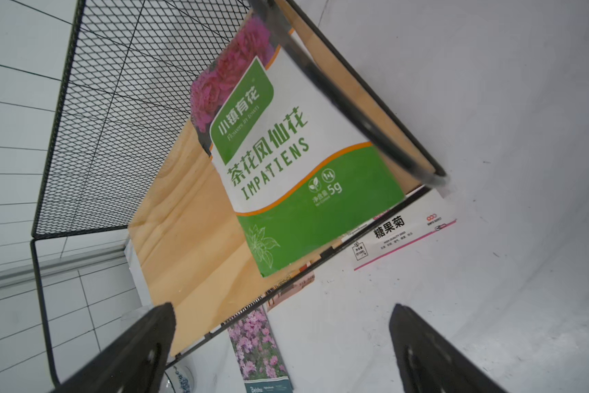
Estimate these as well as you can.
(1) Required end-effector translation to the green seed bag near <303, 166>?
1: 11 mm right / 37 mm down / 66 mm forward
2: 11 mm right / 37 mm up / 66 mm forward
Solution: 2
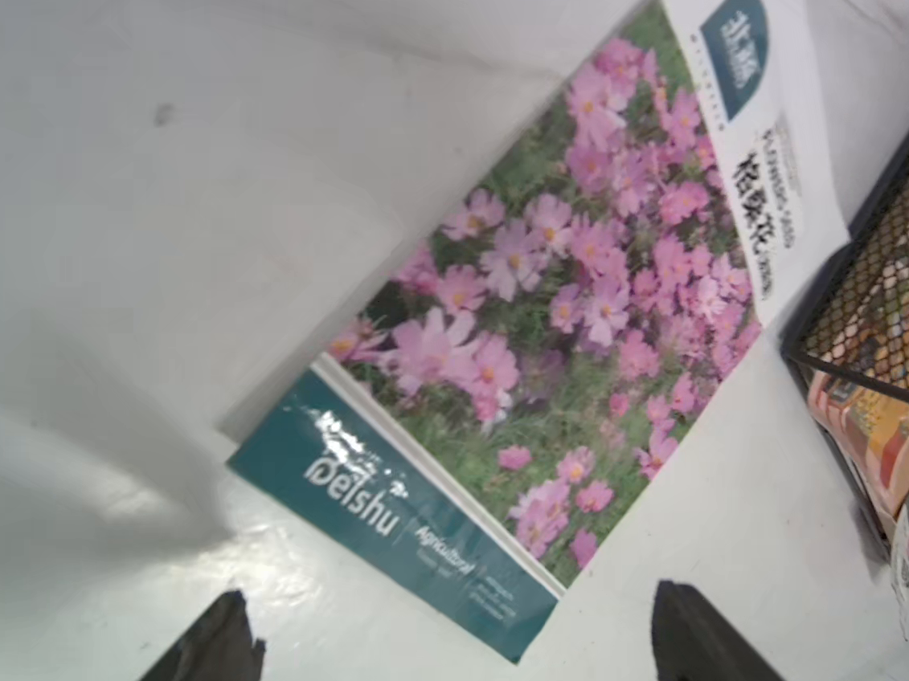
(2) Required end-effector translation to the seed bag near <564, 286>?
1: 34 mm left / 31 mm up / 57 mm forward
2: 34 mm right / 31 mm up / 57 mm forward
3: 34 mm left / 31 mm down / 57 mm forward
4: 34 mm right / 31 mm down / 57 mm forward
Solution: 2
